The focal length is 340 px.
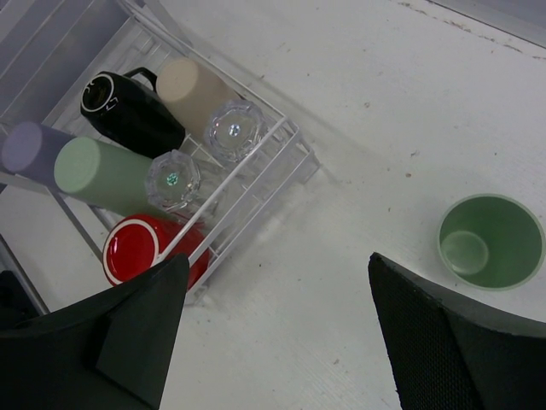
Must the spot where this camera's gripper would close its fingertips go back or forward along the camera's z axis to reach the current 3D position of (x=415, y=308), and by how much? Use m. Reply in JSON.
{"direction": "back", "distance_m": 0.050}

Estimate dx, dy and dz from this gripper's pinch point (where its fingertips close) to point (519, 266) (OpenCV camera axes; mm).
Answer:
(200, 29, 125)

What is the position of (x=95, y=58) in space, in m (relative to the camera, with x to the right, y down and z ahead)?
(-0.327, -0.269, 0.589)

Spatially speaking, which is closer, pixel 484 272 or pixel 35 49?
pixel 484 272

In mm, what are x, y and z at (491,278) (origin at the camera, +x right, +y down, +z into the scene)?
(197, 63, 309)

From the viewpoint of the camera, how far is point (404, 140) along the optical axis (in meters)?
0.409

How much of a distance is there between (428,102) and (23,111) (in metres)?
0.617

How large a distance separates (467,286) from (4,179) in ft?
1.790

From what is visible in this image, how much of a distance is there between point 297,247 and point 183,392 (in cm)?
24.0

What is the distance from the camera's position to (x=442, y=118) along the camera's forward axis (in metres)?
0.401

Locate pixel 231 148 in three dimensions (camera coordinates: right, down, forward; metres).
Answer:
(-0.047, -0.061, 0.330)

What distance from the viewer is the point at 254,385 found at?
0.405 meters

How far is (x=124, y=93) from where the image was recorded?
1.204 ft

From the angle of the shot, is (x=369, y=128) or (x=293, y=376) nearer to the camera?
(x=293, y=376)

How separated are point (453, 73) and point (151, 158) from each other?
0.396 m

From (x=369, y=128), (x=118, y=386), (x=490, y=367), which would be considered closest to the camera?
(x=490, y=367)

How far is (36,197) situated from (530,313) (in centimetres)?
74.5

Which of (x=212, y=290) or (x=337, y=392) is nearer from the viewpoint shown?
(x=337, y=392)

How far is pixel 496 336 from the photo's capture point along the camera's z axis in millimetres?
62

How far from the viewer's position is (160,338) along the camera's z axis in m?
0.114

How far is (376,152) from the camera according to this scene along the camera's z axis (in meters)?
0.417

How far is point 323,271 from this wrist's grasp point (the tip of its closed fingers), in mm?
269

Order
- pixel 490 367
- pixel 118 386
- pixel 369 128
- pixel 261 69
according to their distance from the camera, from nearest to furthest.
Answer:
pixel 490 367 < pixel 118 386 < pixel 369 128 < pixel 261 69

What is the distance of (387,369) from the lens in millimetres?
364

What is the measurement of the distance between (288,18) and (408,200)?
0.327m

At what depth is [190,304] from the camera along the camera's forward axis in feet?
1.490

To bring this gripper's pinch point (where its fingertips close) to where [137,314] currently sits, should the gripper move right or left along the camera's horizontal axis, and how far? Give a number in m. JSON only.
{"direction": "left", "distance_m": 0.040}
